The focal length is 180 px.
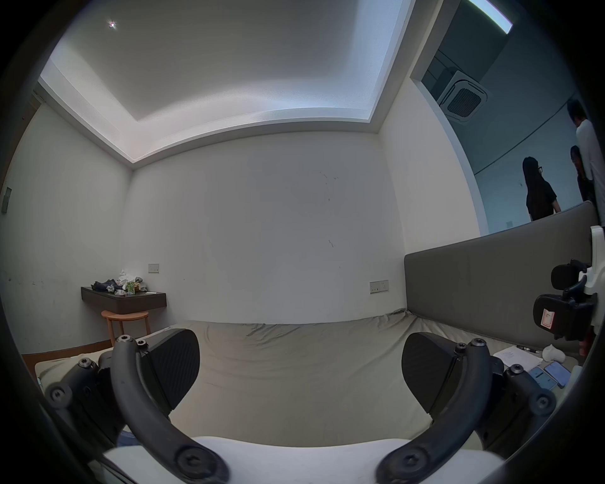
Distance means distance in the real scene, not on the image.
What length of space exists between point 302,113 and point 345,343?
214.5 centimetres

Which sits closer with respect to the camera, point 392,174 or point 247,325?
point 247,325

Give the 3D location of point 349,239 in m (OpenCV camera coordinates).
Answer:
(0.397, -0.031, 1.490)

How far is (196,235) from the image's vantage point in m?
1.508

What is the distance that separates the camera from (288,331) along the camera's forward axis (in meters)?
1.186

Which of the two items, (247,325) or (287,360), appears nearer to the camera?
(287,360)

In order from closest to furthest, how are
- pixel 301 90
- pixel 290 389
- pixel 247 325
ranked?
pixel 290 389, pixel 247 325, pixel 301 90

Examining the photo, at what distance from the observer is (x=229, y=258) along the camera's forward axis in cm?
147.1

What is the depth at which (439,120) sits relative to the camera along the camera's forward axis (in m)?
0.760

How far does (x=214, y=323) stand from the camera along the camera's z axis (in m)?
1.345

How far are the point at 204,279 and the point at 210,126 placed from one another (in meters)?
1.698

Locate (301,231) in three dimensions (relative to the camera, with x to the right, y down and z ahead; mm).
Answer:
(-15, -97, 1506)

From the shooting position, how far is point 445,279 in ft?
2.834

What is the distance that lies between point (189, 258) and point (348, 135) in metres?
2.057

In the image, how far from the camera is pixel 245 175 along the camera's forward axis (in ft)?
5.265

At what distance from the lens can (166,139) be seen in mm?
1627

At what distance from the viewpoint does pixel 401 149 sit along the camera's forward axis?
1319 millimetres

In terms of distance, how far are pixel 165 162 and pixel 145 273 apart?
1.369 m

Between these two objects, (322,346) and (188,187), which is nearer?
(322,346)

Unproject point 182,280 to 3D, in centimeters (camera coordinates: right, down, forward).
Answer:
(-114.3, 35.5, 143.8)

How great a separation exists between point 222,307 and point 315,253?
3.078ft

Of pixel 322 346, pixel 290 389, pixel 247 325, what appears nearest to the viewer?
pixel 290 389

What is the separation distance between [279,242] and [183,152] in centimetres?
167.9
